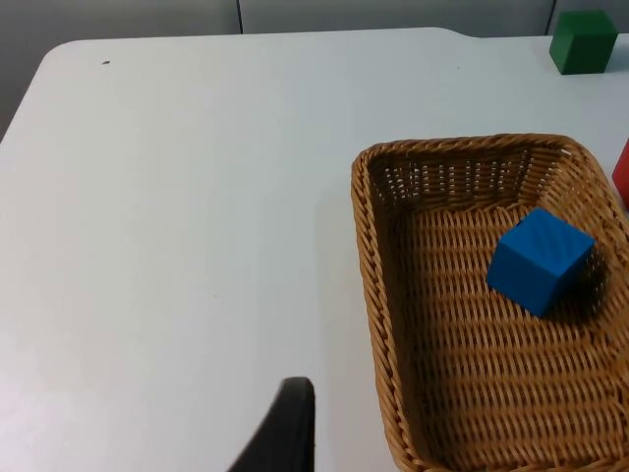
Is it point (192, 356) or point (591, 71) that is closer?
point (192, 356)

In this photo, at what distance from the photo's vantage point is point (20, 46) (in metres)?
0.86

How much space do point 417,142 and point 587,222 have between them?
15.0cm

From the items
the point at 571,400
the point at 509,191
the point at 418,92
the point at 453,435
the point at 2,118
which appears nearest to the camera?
the point at 453,435

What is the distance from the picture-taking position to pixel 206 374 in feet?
1.48

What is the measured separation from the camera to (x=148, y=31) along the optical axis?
0.84 metres

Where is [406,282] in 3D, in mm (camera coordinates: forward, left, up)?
(490, -72, -29)

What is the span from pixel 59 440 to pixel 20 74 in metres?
0.66

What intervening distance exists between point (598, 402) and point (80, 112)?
584mm

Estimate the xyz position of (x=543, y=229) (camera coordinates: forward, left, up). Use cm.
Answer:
(44.6, -16.6, 1.3)

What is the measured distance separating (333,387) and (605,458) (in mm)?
354

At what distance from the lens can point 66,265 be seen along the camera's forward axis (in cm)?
52.8

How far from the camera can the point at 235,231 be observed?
0.55m

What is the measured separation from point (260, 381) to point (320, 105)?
0.34 meters

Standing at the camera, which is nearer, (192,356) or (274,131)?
(192,356)

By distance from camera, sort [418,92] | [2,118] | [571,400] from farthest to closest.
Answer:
[2,118] → [418,92] → [571,400]

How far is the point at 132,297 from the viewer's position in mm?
501

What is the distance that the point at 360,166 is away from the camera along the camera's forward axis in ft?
1.63

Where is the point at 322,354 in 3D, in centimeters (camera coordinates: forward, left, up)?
(45.7, -0.3, -8.2)

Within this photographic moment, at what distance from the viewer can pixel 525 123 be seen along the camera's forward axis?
2.070 feet

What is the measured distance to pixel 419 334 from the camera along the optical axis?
1.493ft
